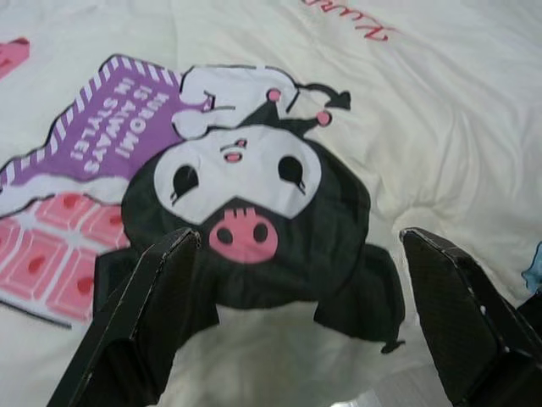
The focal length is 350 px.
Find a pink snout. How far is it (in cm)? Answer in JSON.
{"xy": [246, 237], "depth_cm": 19.7}
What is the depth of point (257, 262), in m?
0.194
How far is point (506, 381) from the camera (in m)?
0.066
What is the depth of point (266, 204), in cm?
20.6
